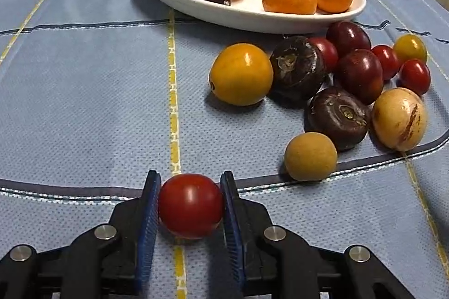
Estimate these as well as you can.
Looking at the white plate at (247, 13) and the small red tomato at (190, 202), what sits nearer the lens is the small red tomato.
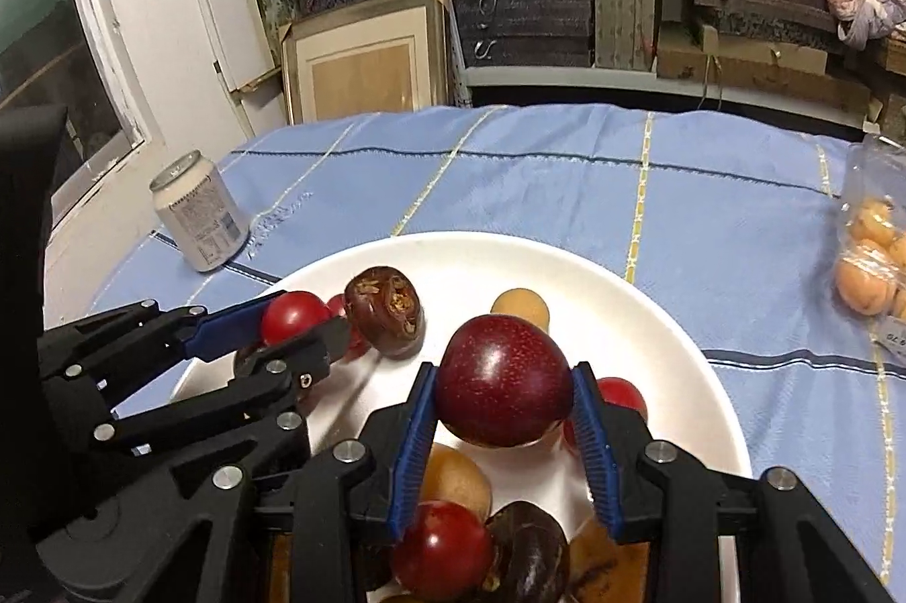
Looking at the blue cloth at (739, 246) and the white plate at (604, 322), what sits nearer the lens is the white plate.
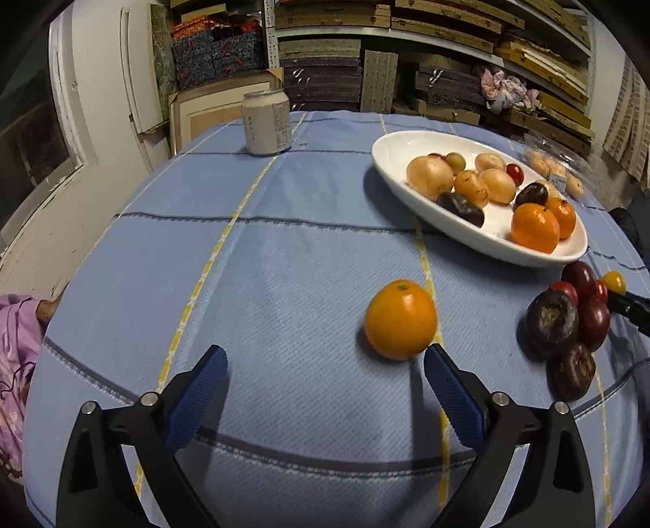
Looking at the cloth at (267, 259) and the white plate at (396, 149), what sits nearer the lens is the cloth.
